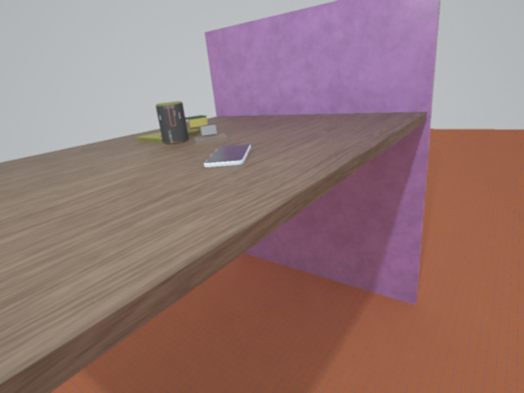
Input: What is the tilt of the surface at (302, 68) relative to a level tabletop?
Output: Roughly 90 degrees.
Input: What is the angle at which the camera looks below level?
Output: Roughly 20 degrees.
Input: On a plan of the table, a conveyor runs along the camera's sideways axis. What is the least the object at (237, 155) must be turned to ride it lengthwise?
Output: Roughly 86 degrees.
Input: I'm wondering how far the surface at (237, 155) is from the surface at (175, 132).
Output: Roughly 32.7 centimeters.
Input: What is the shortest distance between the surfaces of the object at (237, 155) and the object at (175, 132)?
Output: Roughly 20.2 centimeters.
